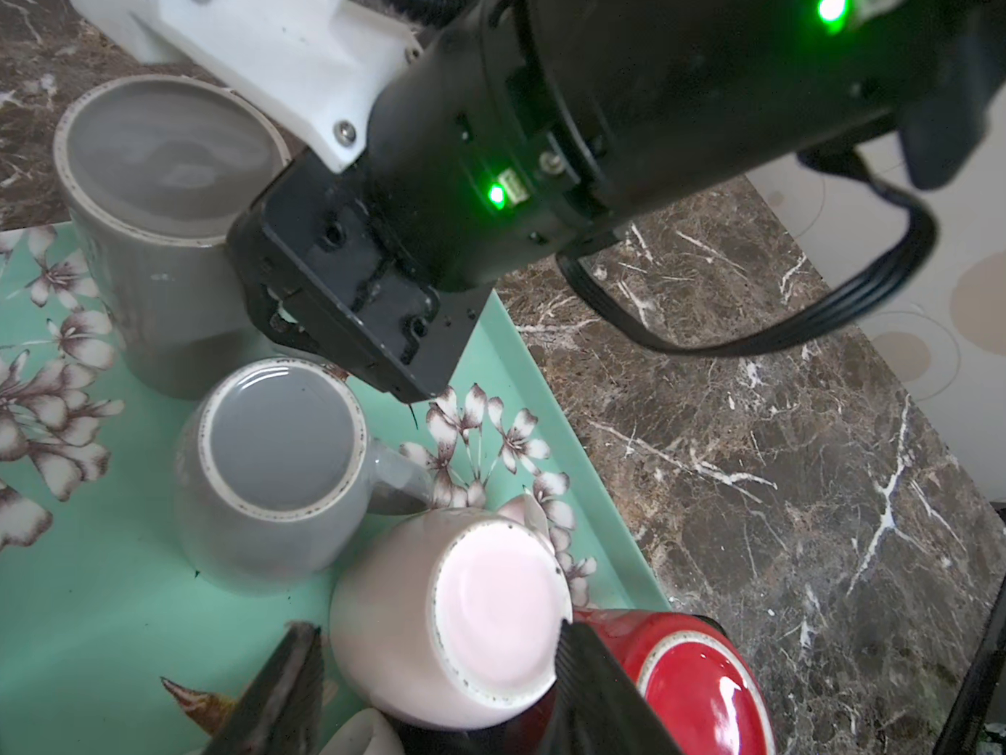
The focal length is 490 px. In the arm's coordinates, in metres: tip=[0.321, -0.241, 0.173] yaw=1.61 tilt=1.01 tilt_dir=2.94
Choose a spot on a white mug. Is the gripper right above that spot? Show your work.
White mug: at (453, 602)
Spot straight below the gripper: (320, 653)
Gap right in the image ≈ 0.025 m
Gap up in the image ≈ 0.013 m
Image right, in the arm's axes = (cos(yaw), sin(yaw)) = (cos(1.61), sin(1.61)) = (-0.039, 0.999)
Image up, in the arm's axes = (-sin(yaw), cos(yaw)) = (-0.999, -0.039)
Move = gap right * image right + gap up * image up = 0.025 * (-0.039, 0.999) + 0.013 * (-0.999, -0.039) = (-0.014, 0.024) m
Goal = tip + move = (0.321, -0.241) + (-0.014, 0.024) = (0.307, -0.217) m
Distance to move = sqrt((-0.014)^2 + 0.024^2) = 0.028 m
Lined up (within 0.02 m)? 0.028 >= 0.02, so no
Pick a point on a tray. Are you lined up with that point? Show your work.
Tray: at (56, 599)
Spot straight below the gripper: (320, 653)
Gap right in the image ≈ -0.110 m
Gap up in the image ≈ 0.018 m
Image right, in the arm's axes = (cos(yaw), sin(yaw)) = (cos(1.61), sin(1.61)) = (-0.039, 0.999)
Image up, in the arm's axes = (-sin(yaw), cos(yaw)) = (-0.999, -0.039)
Move = gap right * image right + gap up * image up = -0.110 * (-0.039, 0.999) + 0.018 * (-0.999, -0.039) = (-0.014, -0.111) m
Goal = tip + move = (0.321, -0.241) + (-0.014, -0.111) = (0.307, -0.352) m
Distance to move = sqrt((-0.014)^2 + (-0.111)^2) = 0.112 m
Lined up (within 0.02 m)? 0.112 >= 0.02, so no
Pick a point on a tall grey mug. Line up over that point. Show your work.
Tall grey mug: at (167, 154)
Spot straight below the gripper: (320, 653)
Gap right in the image ≈ -0.086 m
Gap up in the image ≈ 0.144 m
Image right, in the arm's axes = (cos(yaw), sin(yaw)) = (cos(1.61), sin(1.61)) = (-0.039, 0.999)
Image up, in the arm's axes = (-sin(yaw), cos(yaw)) = (-0.999, -0.039)
Move = gap right * image right + gap up * image up = -0.086 * (-0.039, 0.999) + 0.144 * (-0.999, -0.039) = (-0.141, -0.092) m
Goal = tip + move = (0.321, -0.241) + (-0.141, -0.092) = (0.180, -0.333) m
Distance to move = sqrt((-0.141)^2 + (-0.092)^2) = 0.168 m
Lined up before moving (within 0.02 m)? 0.168 >= 0.02, so no
